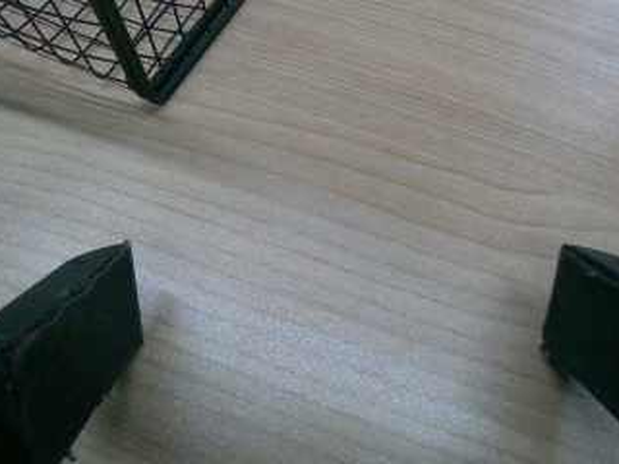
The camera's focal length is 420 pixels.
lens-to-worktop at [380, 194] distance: 11.3 cm
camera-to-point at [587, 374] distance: 7.4 cm
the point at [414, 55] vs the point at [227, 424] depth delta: 5.0 cm
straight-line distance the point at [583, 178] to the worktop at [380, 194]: 5.7 cm
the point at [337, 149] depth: 12.0 cm
